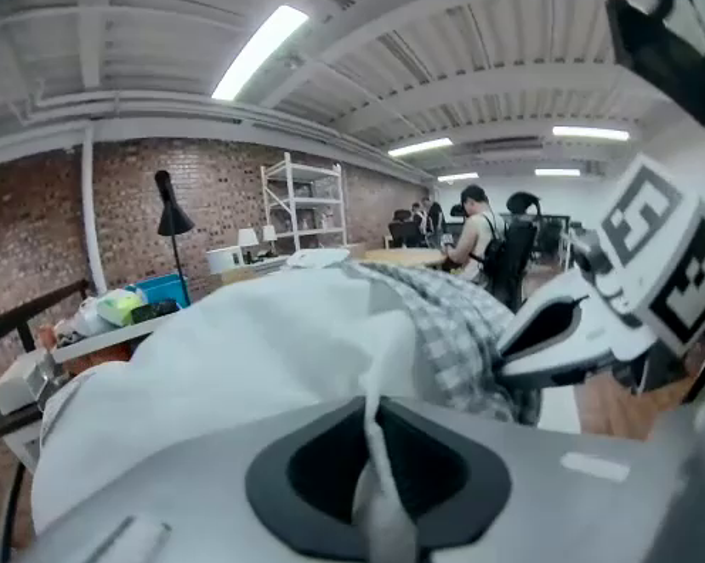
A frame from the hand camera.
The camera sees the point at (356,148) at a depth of 3.8m.
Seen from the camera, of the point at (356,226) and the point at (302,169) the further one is the point at (356,226).
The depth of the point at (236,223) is 2.6m.
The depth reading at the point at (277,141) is 2.9m.
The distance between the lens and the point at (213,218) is 2.4m.
